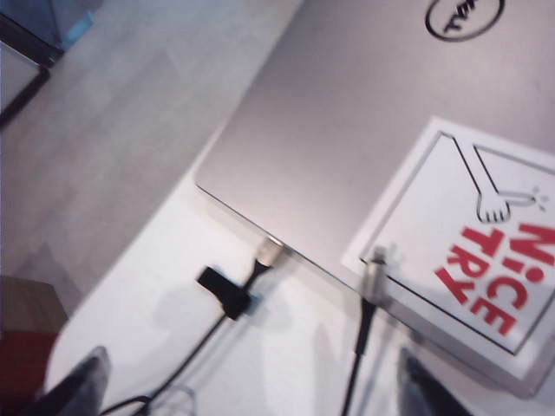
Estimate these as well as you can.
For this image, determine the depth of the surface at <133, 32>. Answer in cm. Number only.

181.7

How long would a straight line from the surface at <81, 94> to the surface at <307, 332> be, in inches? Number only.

78.9

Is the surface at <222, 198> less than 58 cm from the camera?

Yes

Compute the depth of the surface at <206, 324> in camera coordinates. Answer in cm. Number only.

25.4

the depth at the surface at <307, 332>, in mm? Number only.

218

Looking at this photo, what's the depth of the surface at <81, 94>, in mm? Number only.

1864

